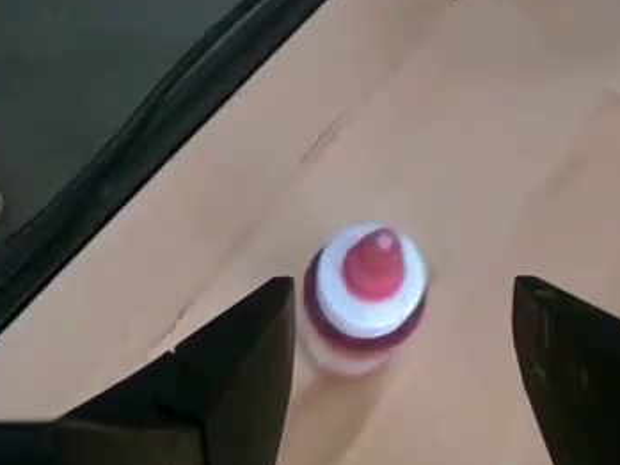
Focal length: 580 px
Estimate how much forward motion is left before the fingertips come level with the small red food coloring bottle.

2.3 centimeters

With a tolerance of 3 centimeters, is the gripper pointed at the small red food coloring bottle?

Yep

